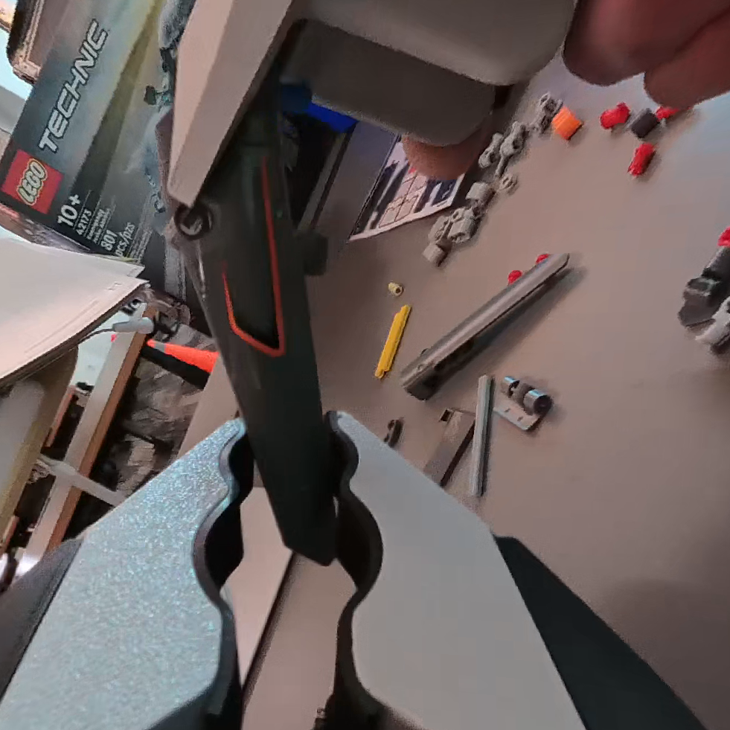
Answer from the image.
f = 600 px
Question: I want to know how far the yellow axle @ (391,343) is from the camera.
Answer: 0.347m

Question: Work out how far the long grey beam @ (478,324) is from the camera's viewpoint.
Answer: 0.274m

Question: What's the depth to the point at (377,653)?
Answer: 0.070m

